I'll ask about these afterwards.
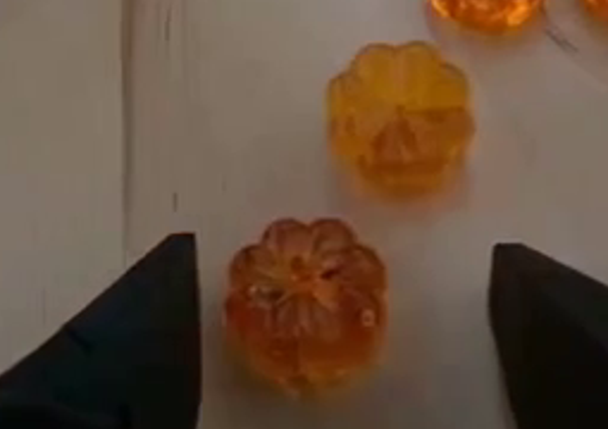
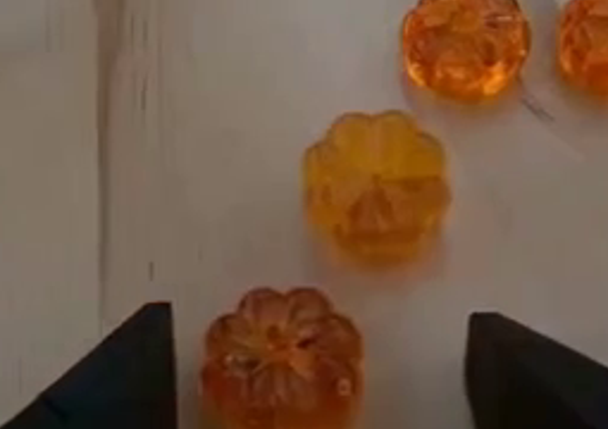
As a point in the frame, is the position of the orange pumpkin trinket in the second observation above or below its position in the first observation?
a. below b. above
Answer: a
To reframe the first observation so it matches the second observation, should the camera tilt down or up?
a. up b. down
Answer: a
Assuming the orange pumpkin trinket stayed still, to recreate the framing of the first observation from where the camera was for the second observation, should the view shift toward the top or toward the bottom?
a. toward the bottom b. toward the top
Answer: a
